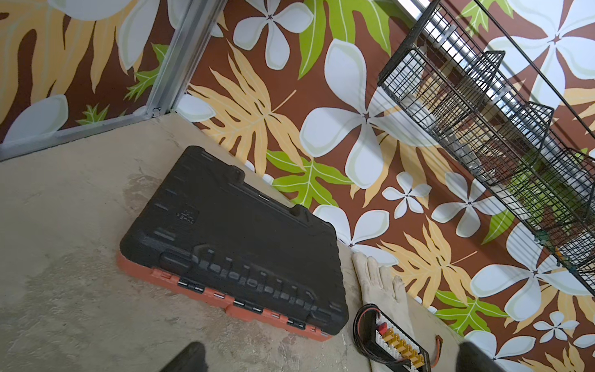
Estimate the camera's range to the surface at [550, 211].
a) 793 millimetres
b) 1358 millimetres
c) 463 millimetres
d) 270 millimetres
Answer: c)
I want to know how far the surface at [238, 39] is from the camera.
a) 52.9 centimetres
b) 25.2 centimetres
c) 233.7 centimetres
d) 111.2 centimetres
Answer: a)
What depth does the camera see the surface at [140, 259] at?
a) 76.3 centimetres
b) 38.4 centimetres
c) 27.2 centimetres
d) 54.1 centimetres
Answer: c)
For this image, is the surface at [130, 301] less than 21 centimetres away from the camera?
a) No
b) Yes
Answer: a)
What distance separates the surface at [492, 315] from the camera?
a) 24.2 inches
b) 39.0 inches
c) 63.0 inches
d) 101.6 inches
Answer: a)
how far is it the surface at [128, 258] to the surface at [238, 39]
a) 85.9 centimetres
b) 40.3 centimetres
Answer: b)
